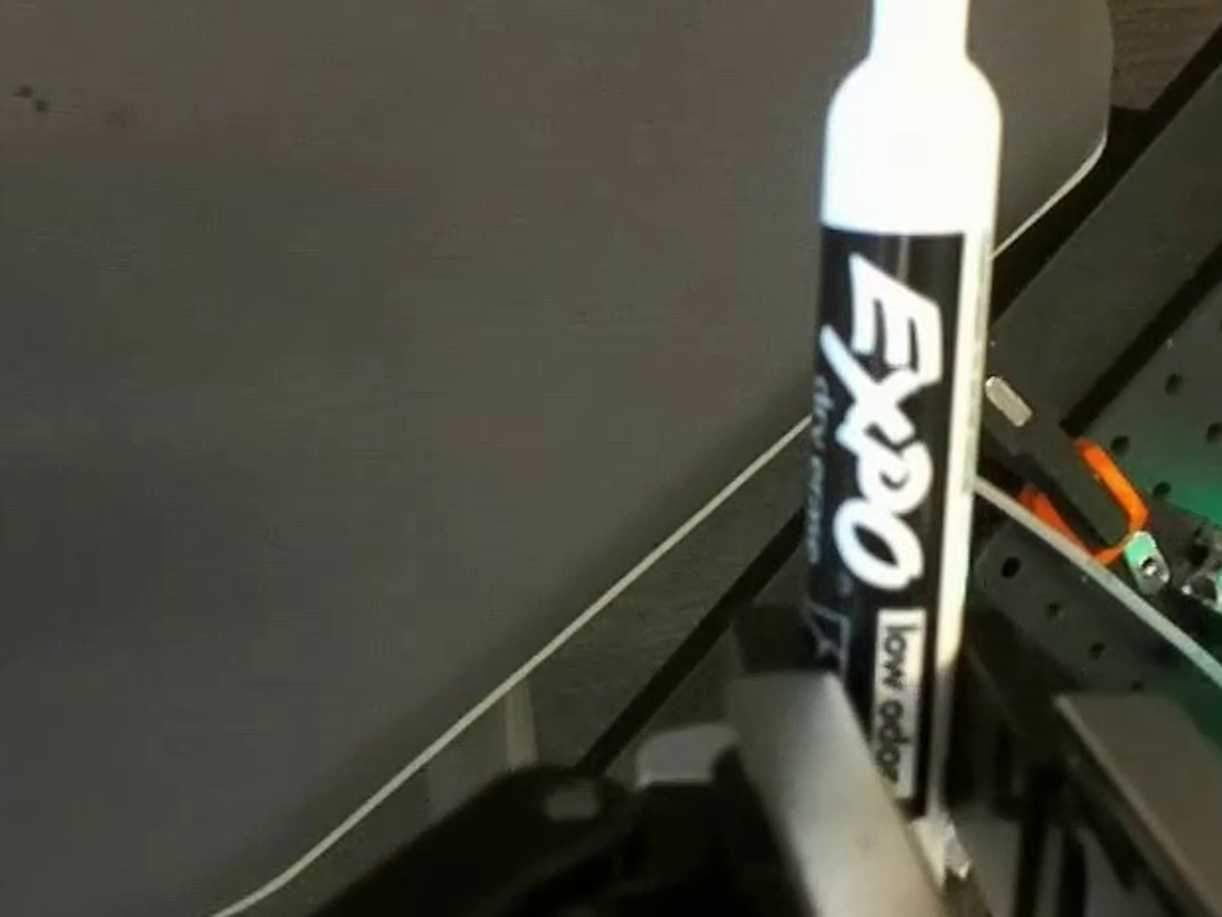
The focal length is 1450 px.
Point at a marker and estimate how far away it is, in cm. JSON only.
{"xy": [917, 113], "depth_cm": 12.6}
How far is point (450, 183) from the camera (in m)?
0.368
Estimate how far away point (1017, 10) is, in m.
0.402
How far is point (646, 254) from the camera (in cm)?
39.1
